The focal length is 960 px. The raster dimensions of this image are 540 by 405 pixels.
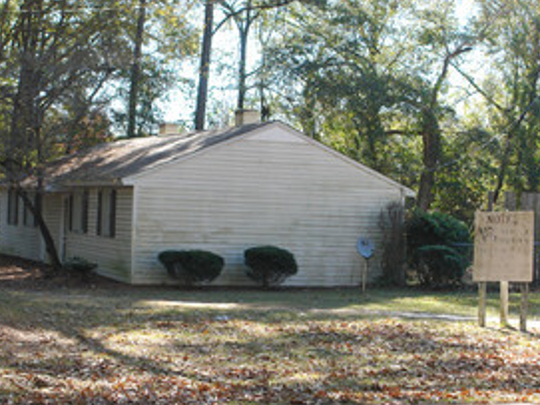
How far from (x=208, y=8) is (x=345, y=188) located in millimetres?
14792

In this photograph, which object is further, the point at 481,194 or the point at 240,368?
the point at 481,194

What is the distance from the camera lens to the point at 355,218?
23.6 m

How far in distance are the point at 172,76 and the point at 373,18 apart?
325 inches

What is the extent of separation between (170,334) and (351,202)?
1183 cm

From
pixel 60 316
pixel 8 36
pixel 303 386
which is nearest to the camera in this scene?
pixel 303 386

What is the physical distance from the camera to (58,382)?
28.2 feet

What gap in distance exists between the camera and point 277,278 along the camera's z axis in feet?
72.2

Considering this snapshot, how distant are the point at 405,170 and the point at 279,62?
6.37 meters

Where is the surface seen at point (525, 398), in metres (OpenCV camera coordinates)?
(2.17, 1.66, 8.25)

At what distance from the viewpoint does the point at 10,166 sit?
74.4 ft

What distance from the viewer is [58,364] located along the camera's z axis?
9.57 metres

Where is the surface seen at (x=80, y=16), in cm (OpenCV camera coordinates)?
(-634, -620, 3188)

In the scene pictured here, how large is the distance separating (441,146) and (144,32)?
40.4 ft

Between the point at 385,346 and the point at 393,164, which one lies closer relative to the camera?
the point at 385,346

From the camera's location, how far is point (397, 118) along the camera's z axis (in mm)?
36851

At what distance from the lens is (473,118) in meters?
39.1

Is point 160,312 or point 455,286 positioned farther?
point 455,286

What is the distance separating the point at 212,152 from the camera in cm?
2188

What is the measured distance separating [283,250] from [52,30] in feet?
45.6

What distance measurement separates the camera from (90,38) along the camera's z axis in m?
27.1

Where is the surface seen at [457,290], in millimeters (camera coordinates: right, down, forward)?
(4245, 1986, 21870)

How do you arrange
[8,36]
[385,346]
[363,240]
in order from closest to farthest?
[385,346] < [363,240] < [8,36]
